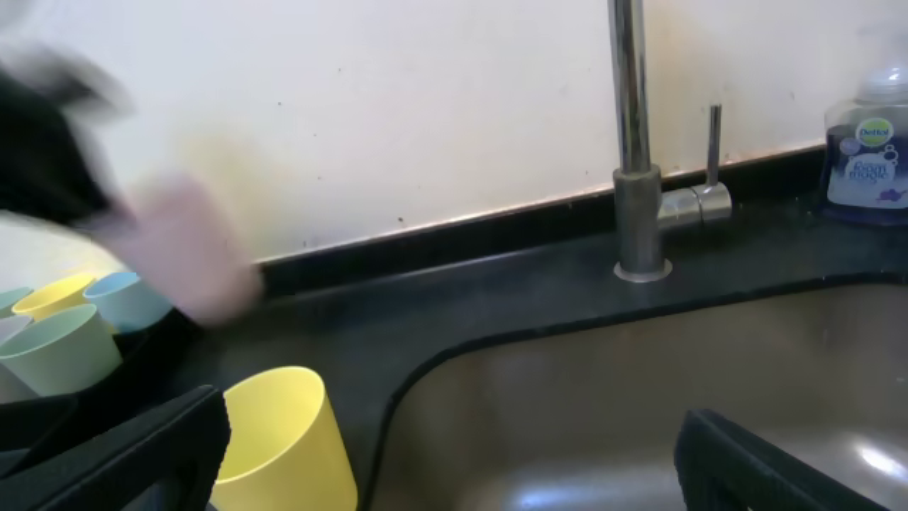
- delta to the black tray near (48,425) (gripper frame): Left 13.3 in, then down 8.8 in, then forward 7.7 in
- end effector lateral offset to the faucet near (650,210): Right 6.1 in
- TCP delta to the yellow cup near (285,467): Left 3.1 in, then down 4.2 in, then forward 2.8 in
- the green cup near (61,355) sideways distance from gripper: Left 13.0 in
